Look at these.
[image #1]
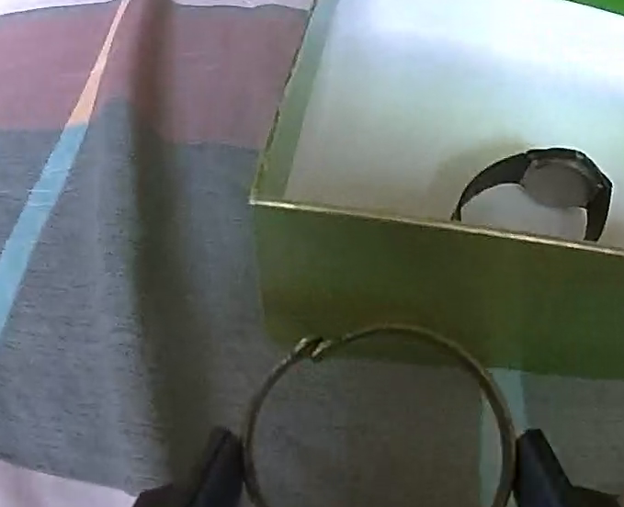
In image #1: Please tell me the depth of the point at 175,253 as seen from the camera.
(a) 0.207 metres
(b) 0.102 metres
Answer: a
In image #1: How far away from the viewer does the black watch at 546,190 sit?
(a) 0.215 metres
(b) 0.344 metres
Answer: a
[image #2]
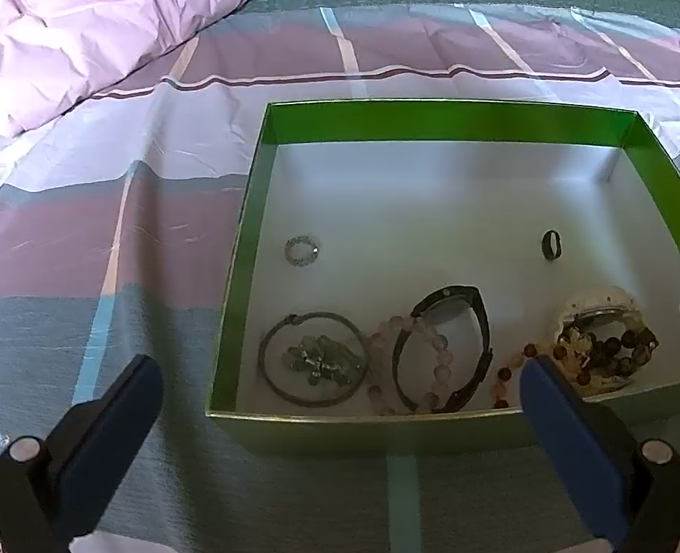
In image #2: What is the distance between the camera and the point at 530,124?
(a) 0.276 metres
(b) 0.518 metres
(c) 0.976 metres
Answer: a
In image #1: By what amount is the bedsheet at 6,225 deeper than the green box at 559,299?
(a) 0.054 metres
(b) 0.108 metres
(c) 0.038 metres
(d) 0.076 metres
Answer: d
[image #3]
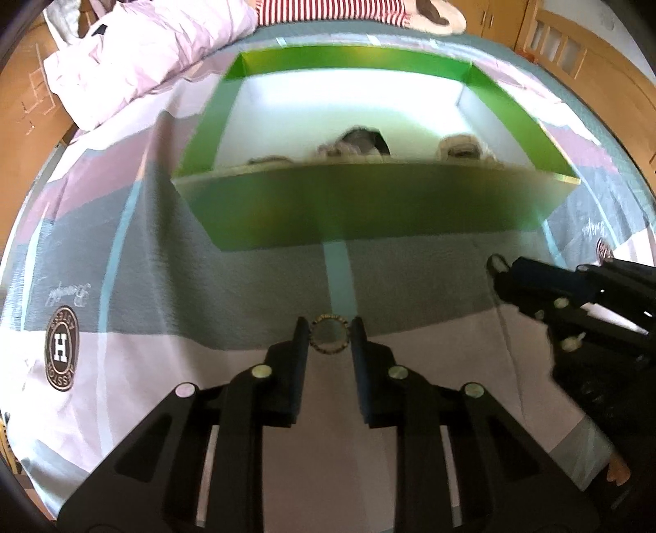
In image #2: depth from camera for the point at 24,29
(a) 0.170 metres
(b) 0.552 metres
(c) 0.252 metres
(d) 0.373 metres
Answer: d
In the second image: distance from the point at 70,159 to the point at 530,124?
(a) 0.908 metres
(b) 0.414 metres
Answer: b
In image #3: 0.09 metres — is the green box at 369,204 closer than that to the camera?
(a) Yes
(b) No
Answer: b
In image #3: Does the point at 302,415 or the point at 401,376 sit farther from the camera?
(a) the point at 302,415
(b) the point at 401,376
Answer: a
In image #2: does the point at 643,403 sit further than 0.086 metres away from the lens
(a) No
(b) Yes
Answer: b
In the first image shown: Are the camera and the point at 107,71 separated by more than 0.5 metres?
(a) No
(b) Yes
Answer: a
